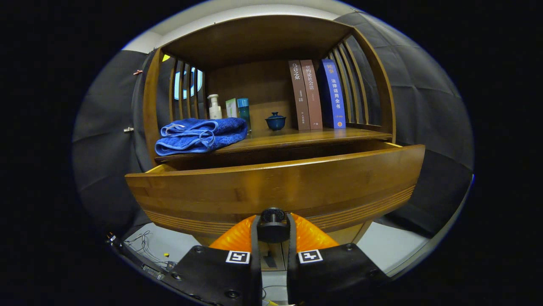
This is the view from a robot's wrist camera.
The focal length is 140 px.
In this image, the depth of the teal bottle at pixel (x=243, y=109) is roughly 42.9 centimetres.
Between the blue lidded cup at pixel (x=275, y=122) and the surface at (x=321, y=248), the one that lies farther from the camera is the blue lidded cup at pixel (x=275, y=122).
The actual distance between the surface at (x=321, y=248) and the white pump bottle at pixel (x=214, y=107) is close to 50.4 centimetres.
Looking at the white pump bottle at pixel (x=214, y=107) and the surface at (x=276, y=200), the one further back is the white pump bottle at pixel (x=214, y=107).
